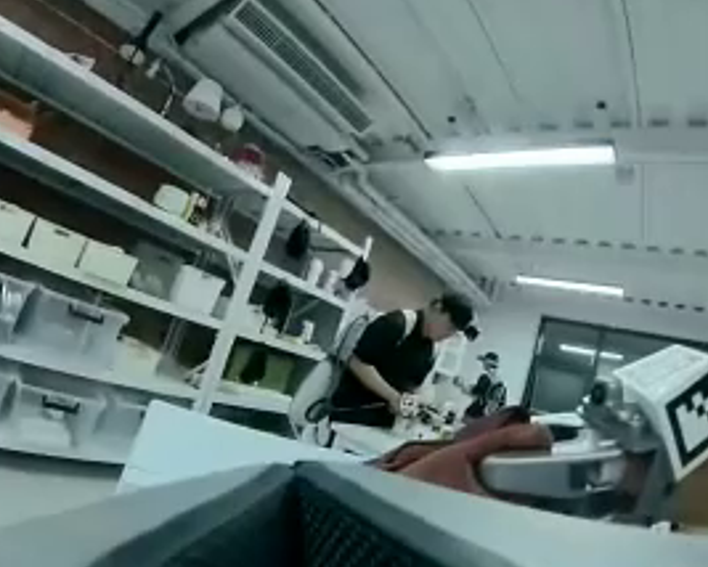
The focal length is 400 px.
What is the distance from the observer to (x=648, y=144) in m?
2.067

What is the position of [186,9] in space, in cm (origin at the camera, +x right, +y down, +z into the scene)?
(-96.8, -167.5, 198.6)

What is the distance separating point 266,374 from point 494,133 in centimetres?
234.9

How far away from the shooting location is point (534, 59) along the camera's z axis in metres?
1.996

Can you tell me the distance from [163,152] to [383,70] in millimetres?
1514

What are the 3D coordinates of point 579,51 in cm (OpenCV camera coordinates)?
(122.5, -120.6, 183.8)

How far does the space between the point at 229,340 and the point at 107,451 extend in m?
0.890

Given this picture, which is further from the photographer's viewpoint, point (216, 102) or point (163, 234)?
point (163, 234)

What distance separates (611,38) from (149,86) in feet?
7.941

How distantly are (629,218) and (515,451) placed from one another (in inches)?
150.92

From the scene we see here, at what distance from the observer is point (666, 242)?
3.371 m

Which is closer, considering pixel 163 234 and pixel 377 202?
pixel 163 234

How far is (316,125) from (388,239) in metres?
1.897

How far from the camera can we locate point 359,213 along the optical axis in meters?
3.987

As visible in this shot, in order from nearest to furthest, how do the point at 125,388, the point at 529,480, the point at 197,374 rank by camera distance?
the point at 529,480 < the point at 125,388 < the point at 197,374

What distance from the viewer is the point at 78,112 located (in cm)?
182.0

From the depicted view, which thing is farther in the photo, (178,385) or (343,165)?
(343,165)

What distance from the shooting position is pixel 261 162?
237.0 centimetres

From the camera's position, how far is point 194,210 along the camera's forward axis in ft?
6.700

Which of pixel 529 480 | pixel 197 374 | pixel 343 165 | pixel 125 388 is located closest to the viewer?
pixel 529 480

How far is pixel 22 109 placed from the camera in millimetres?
1319

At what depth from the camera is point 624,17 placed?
1.522 meters

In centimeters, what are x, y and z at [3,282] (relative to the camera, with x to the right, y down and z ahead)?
(-139.8, 0.3, 125.0)
